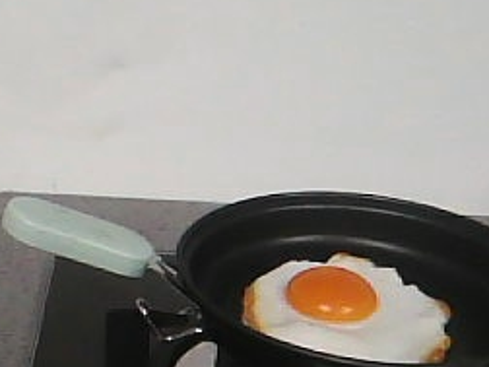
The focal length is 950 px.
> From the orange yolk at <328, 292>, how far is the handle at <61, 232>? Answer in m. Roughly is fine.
0.12 m.
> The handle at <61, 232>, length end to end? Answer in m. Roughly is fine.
0.07 m.
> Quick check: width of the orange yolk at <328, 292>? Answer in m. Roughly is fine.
0.04 m.
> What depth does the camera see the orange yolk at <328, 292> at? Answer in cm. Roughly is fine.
42 cm.
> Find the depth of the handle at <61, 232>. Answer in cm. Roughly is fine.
39 cm.
